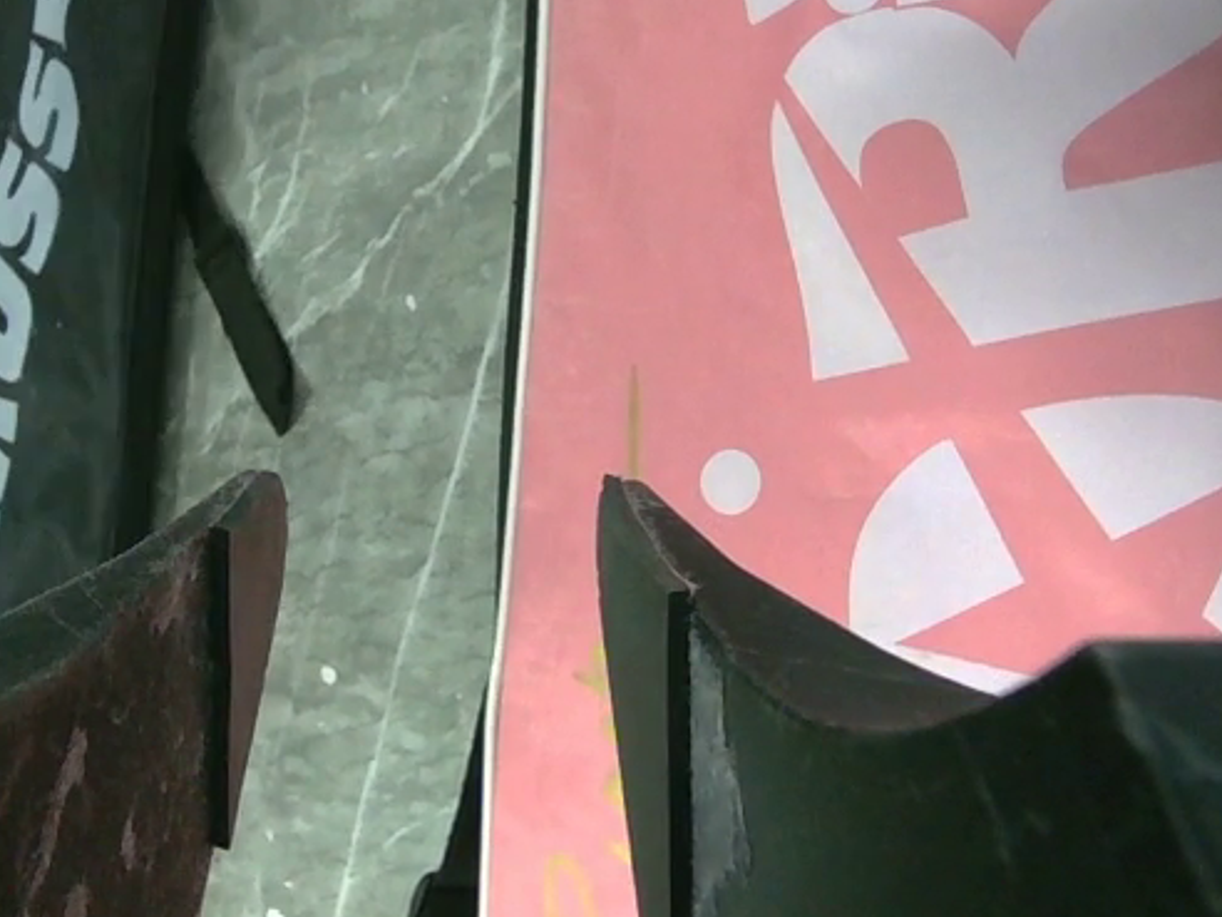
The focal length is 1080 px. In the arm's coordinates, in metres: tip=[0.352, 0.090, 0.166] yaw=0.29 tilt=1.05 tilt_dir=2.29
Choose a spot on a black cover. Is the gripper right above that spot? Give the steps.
Black cover: at (1, 478)
Spot straight below the gripper: (784, 462)
Gap right in the image: about -0.326 m
Gap up in the image: about -0.016 m
Image right, in the arm's axes = (cos(yaw), sin(yaw)) = (cos(0.29), sin(0.29)) = (0.958, 0.286)
Image up, in the arm's axes = (-sin(yaw), cos(yaw)) = (-0.286, 0.958)
Move = gap right * image right + gap up * image up = -0.326 * (0.958, 0.286) + (-0.016) * (-0.286, 0.958) = (-0.308, -0.109) m
Goal = tip + move = (0.352, 0.090) + (-0.308, -0.109) = (0.044, -0.019) m
Length of the move = sqrt((-0.308)^2 + (-0.109)^2) = 0.327 m
Lined up (within 0.02 m)? 0.327 >= 0.02, so no
